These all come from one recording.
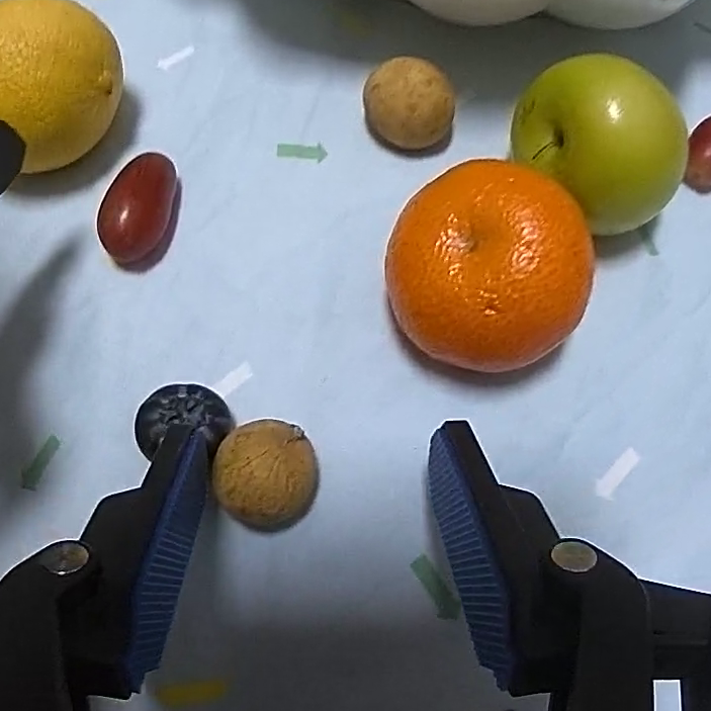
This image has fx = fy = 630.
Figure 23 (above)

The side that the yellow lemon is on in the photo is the left.
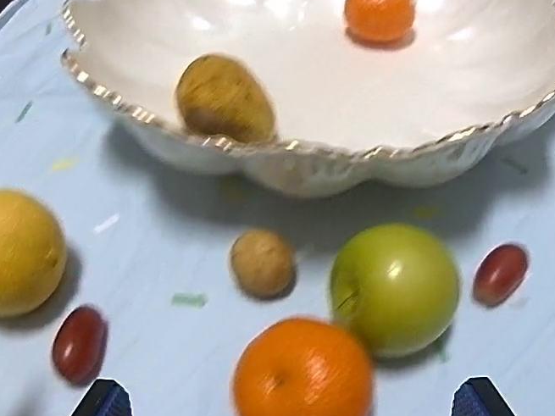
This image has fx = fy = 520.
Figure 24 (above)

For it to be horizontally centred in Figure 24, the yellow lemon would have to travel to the right.
